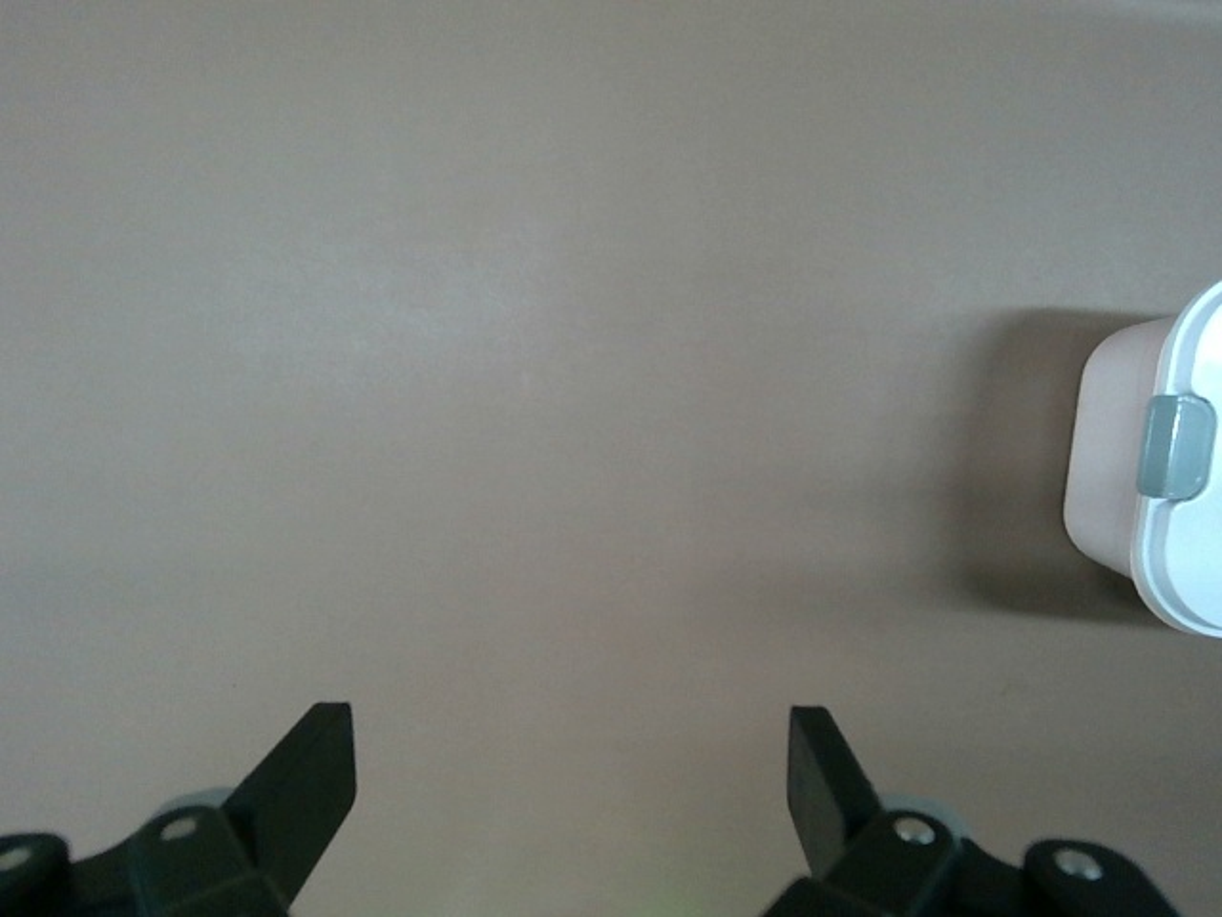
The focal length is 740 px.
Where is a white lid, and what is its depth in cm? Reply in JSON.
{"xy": [1177, 535], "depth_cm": 47.1}
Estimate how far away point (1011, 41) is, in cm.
58.6
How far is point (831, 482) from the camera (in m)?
0.629
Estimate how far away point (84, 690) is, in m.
0.669
